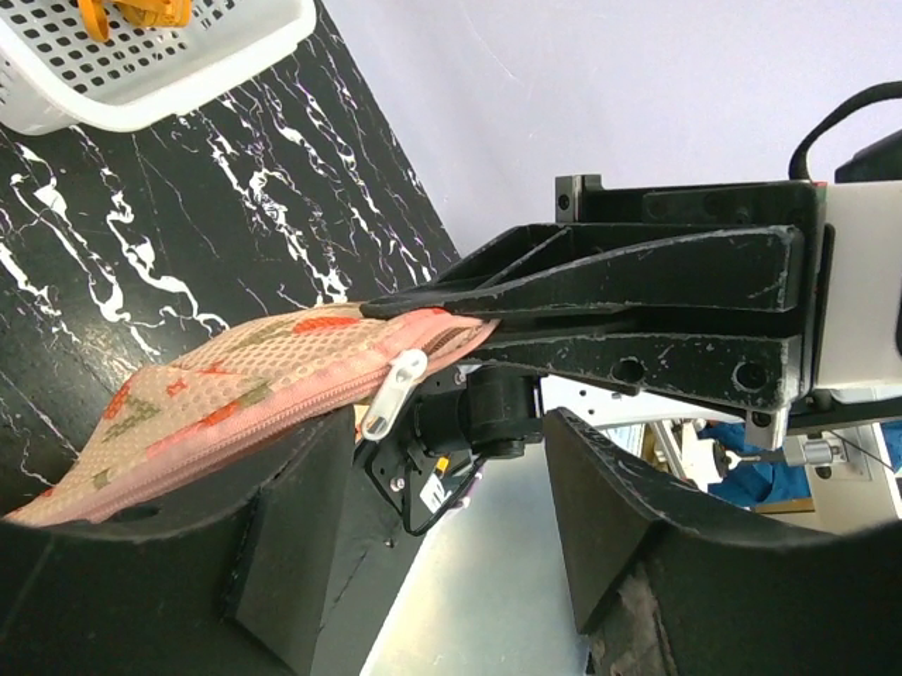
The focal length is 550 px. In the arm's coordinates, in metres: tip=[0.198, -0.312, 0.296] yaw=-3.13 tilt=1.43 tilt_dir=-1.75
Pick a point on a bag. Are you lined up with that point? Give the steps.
Bag: at (189, 416)
Going straight down, the gripper lands at: (31, 513)
Error right in the picture ~ -0.045 m, after correcting for the viewing angle (in raw pixels, the point is right of the landing spot)
Error up in the picture ~ -0.003 m
Picture right, in the arm's axes = (cos(yaw), sin(yaw)) = (cos(-3.13), sin(-3.13)) = (-1.000, -0.012)
Picture up, in the arm's axes = (-sin(yaw), cos(yaw)) = (0.012, -1.000)
Move = error right * picture right + error up * picture up = -0.045 * (-1.000, -0.012) + (-0.003) * (0.012, -1.000) = (0.045, 0.004) m
Target = tip + move = (0.198, -0.312) + (0.045, 0.004) = (0.243, -0.308) m
Distance to move = sqrt(0.045**2 + 0.004**2) = 0.045 m
Lined up (within 0.02 m)? 0.045 >= 0.02, so no
